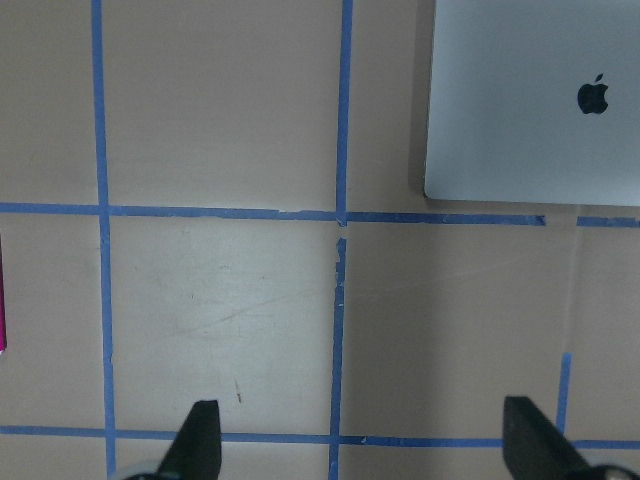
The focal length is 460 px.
how far away is pixel (263, 309) from the camera in this shot
(in m)
Answer:
0.479 m
Depth to pixel (111, 163), please. (in m)
Answer:
0.463 m
Straight-line distance, pixel (385, 197) to the pen at pixel (3, 300)? (in m)
Answer:
0.409 m
distance from pixel (1, 354) to pixel (454, 296)? (in m)
Answer:
0.480 m
Work out how far pixel (263, 309) is from pixel (526, 288). (in m)
Answer:
0.270 m
For this image, determine the depth of the pen at pixel (3, 300). (in m)
Answer:
0.481 m
Could you work out the distance between pixel (189, 161) and pixel (111, 163)? (in m)
Answer:
0.078 m
From the camera, how far is pixel (526, 288)? (in m)
Answer:
0.472 m
